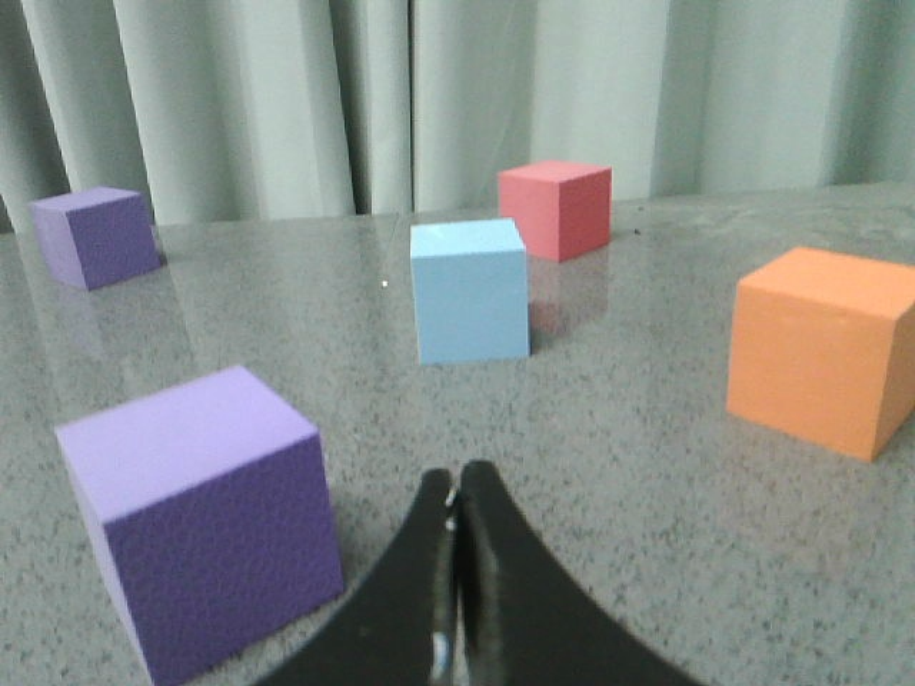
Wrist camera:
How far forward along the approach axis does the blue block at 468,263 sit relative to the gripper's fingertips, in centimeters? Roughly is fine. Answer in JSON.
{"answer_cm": 25}
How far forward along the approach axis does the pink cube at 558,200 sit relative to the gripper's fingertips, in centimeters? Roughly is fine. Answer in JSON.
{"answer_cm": 41}
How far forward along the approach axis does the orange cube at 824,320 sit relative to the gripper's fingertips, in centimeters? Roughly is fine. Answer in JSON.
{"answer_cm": 16}
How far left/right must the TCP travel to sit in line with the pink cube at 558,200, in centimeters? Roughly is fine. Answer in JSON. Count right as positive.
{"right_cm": 7}
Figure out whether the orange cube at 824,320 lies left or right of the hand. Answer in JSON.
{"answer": "right"}
